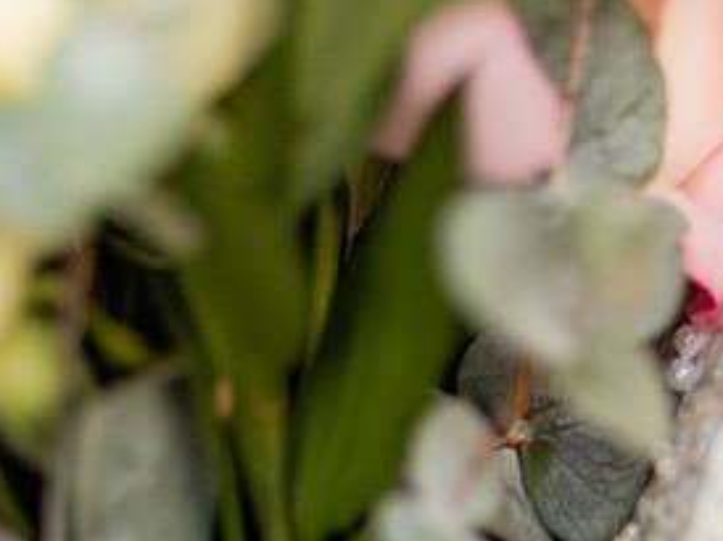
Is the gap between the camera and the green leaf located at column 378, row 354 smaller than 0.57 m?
Yes
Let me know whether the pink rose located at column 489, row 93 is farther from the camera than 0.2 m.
Yes
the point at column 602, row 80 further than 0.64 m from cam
No
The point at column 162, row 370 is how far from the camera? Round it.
~0.31 m
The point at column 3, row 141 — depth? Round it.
~0.26 m
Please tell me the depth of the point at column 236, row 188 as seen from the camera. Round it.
~0.29 m
